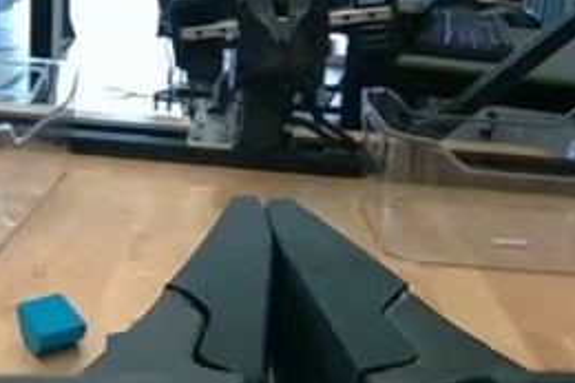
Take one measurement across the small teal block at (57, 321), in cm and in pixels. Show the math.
Real size ≈ 3.3 cm
Edge pixels: (23, 331), (78, 315)
Size in the image = √((78 − 23)² + (331 − 315)²) = 57 px
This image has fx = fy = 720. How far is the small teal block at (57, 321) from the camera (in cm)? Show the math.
Distance from the camera = focal length × real size ÷ size in the image = 720 × 3.3 ÷ 57 = 41.7 cm
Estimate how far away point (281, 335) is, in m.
0.086
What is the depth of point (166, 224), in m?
0.610
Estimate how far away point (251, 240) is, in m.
0.088
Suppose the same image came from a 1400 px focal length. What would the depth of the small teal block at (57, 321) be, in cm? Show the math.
Distance from the camera = focal length × real size ÷ size in the image = 1400 × 3.3 ÷ 57 = 81.1 cm
